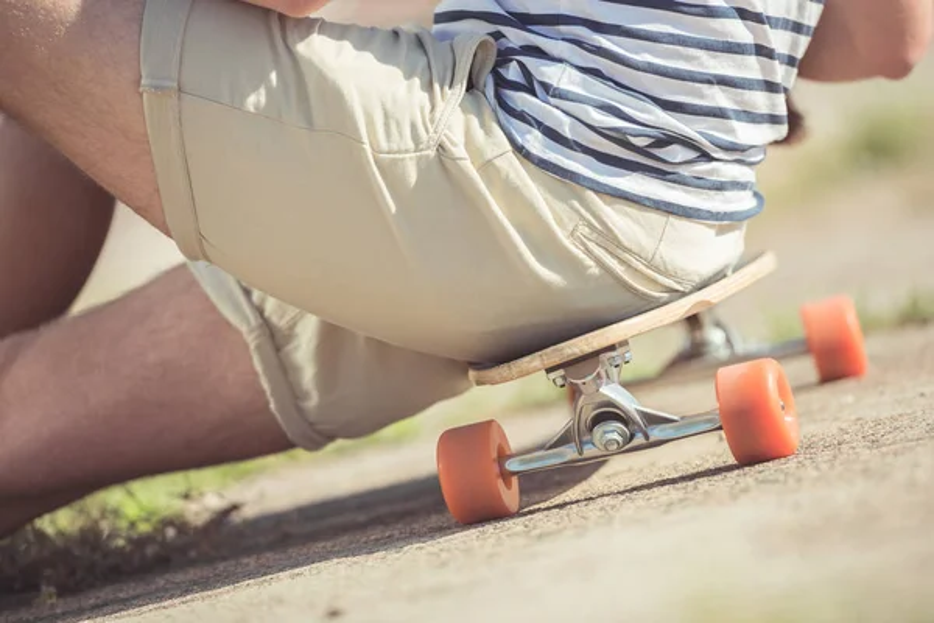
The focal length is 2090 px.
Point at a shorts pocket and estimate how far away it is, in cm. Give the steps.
Pixel: (626, 265)
Endpoints: (572, 231), (685, 293)
Apparent span = √((685 - 572)² + (293 - 231)²) = 129 px
True span ≈ 8.6 cm
Distance from the camera = focal length · true span / apparent span = 2090 · 8.6 / 129 = 139.3 cm
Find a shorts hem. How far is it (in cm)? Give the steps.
Pixel: (260, 354)
Endpoints: (207, 263), (315, 449)
Apparent span = √((315 - 207)² + (449 - 263)²) = 215 px
True span ≈ 15.5 cm
Distance from the camera = focal length · true span / apparent span = 2090 · 15.5 / 215 = 150.7 cm
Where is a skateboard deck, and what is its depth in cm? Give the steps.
Pixel: (629, 324)
Endpoints: (474, 383), (775, 265)
Apparent span = √((775 - 474)² + (383 - 265)²) = 323 px
True span ≈ 21.6 cm
Distance from the camera = focal length · true span / apparent span = 2090 · 21.6 / 323 = 139.8 cm
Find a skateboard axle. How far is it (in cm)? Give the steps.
Pixel: (604, 418)
Endpoints: (500, 461), (716, 411)
Apparent span = √((716 - 500)² + (461 - 411)²) = 222 px
True span ≈ 15.1 cm
Distance from the camera = focal length · true span / apparent span = 2090 · 15.1 / 222 = 142.2 cm
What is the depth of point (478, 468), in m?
1.40
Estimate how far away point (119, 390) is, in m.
1.54
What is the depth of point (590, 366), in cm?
141.4
